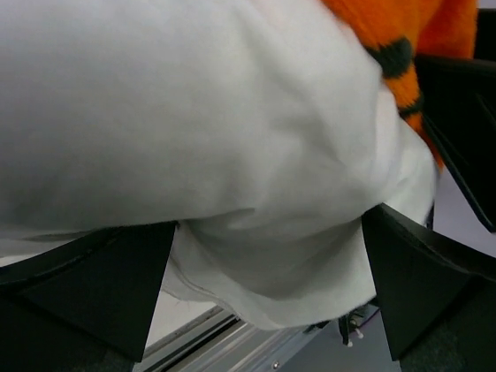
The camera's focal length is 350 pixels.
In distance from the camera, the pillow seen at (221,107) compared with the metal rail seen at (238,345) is closer.
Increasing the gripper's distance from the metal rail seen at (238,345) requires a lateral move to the right.
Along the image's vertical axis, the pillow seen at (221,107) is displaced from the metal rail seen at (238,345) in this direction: up.
